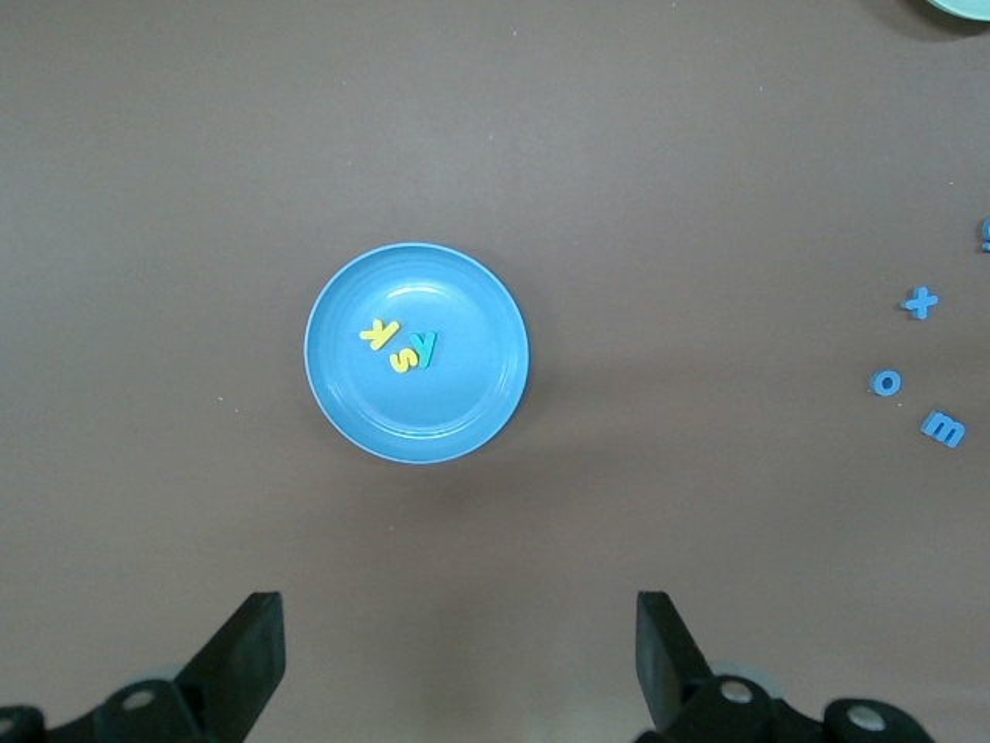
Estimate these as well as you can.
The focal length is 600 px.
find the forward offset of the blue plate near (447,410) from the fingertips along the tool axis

39.3 centimeters along the approach axis.

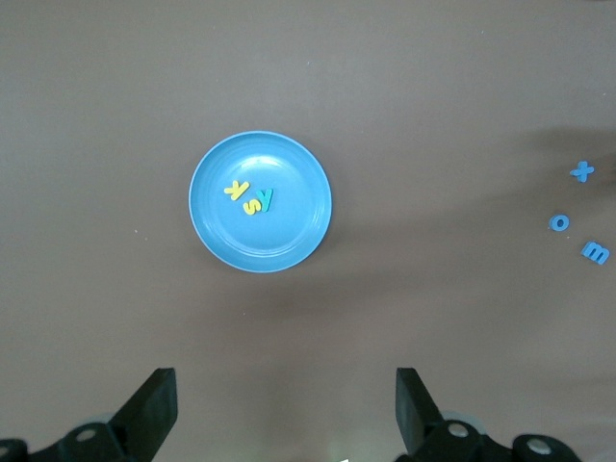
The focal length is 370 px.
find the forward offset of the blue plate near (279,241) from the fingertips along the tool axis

38.4 centimeters along the approach axis.

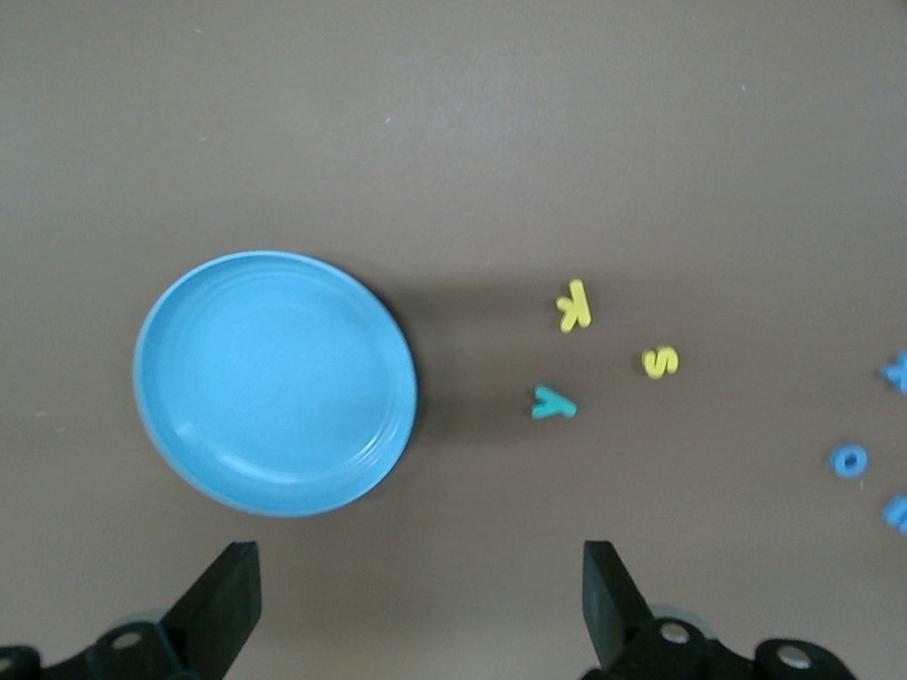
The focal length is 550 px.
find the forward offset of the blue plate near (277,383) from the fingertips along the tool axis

24.3 centimeters along the approach axis.

